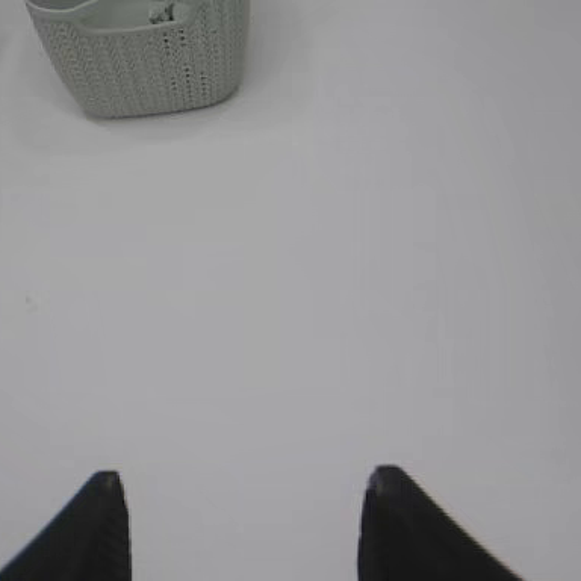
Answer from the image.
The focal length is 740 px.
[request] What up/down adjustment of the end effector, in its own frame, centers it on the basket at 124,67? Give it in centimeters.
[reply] Up: 2.9 centimeters
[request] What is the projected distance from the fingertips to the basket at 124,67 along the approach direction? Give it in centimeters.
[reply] About 43.7 centimeters
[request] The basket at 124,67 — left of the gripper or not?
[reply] Yes
